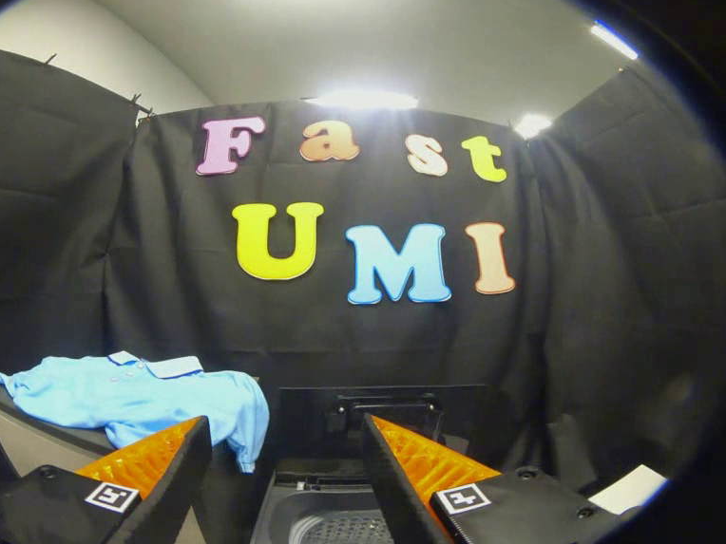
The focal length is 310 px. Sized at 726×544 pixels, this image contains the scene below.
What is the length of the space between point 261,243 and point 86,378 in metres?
0.806

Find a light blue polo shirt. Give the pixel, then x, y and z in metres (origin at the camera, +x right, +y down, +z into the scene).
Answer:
[136, 398], at (-0.246, 0.161, 0.251)

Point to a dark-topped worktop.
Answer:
(8, 398)

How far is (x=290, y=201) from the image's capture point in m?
1.071

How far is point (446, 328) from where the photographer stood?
3.325ft

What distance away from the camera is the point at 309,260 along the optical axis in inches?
40.42

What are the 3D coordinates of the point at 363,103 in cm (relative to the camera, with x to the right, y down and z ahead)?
(5.0, -89.0, 123.8)

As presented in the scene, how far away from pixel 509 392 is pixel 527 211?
0.807 m

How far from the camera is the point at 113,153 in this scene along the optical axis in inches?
33.42

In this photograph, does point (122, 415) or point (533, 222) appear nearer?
point (122, 415)

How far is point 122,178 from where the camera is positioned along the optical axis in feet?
2.984

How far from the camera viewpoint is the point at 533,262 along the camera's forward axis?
42.66 inches

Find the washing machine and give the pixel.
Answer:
(334, 532)

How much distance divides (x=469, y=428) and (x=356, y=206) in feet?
2.863

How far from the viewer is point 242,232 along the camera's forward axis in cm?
102.1

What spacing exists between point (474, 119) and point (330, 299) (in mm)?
1232

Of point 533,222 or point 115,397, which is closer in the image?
point 115,397

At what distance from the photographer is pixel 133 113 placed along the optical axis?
939 millimetres

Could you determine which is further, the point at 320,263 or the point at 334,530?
the point at 320,263

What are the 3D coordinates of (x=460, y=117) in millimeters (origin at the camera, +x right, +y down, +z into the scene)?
(516, -858, 1291)
